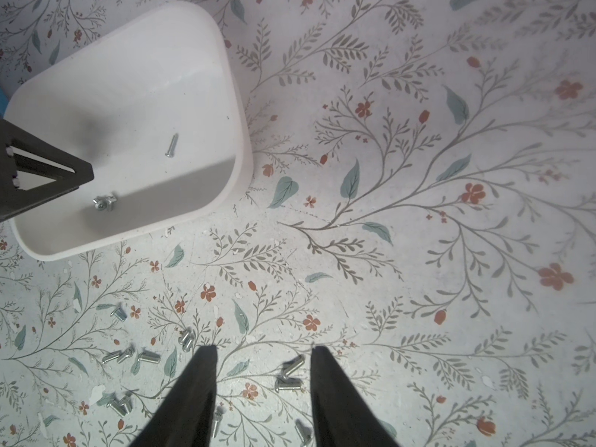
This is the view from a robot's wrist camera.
Prompt: Along the tool's pointing axis, how far past the tip is the pin-like screw at pixel x=112, y=356? Give it in centimeters. Roughly is fine.
Response: The fingertips would draw even with the pin-like screw at pixel x=112, y=356 after a forward move of 13 centimeters.

Prompt: Quick one: lateral offset from the jaws to the pin-like screw at pixel x=112, y=356? Give it in centimeters. Roughly is fine.
Response: The horizontal offset in the image from the tool tip to the pin-like screw at pixel x=112, y=356 is 17 centimeters to the left.

